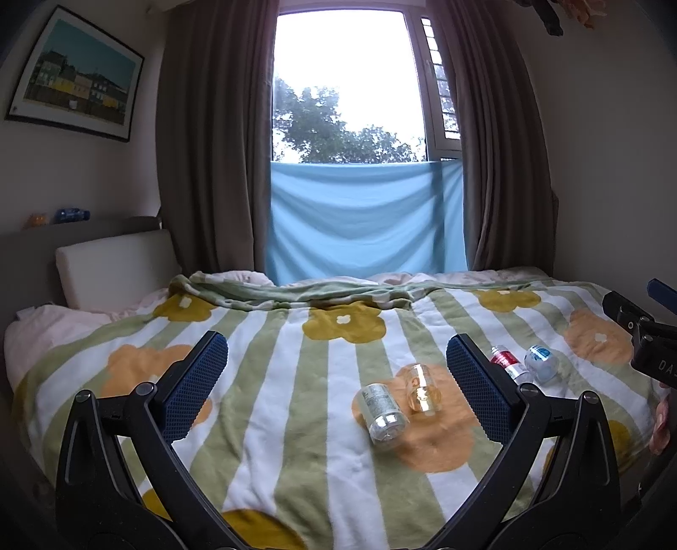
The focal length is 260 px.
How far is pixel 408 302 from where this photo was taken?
0.846 meters

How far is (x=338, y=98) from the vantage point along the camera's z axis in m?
1.242

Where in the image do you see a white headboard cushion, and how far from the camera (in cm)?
[114, 267], 69.3 cm

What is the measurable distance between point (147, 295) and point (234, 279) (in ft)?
1.309

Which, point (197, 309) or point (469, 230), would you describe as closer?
point (197, 309)

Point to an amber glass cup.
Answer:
(423, 391)

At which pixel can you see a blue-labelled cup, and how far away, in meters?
[542, 364], 0.380 meters

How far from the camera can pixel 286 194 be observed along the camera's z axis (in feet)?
4.247

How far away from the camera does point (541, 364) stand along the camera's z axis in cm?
38.2

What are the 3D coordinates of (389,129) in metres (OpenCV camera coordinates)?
(0.283, -0.720, 1.292)

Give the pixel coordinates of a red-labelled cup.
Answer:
(508,364)

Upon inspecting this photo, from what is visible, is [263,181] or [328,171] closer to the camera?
[263,181]

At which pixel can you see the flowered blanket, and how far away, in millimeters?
[262,381], 502 millimeters

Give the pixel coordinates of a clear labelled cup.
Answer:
(383, 413)

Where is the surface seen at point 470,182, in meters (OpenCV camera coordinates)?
(0.670, -0.394, 1.167)

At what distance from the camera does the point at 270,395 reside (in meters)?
0.459

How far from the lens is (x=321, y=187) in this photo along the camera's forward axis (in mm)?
1297

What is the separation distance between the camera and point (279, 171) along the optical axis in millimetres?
1268

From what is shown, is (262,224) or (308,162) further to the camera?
(308,162)

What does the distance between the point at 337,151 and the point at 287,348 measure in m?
1.054

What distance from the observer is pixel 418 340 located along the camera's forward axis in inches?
25.39

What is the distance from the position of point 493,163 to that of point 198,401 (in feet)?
4.625

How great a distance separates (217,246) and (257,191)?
31.5 cm
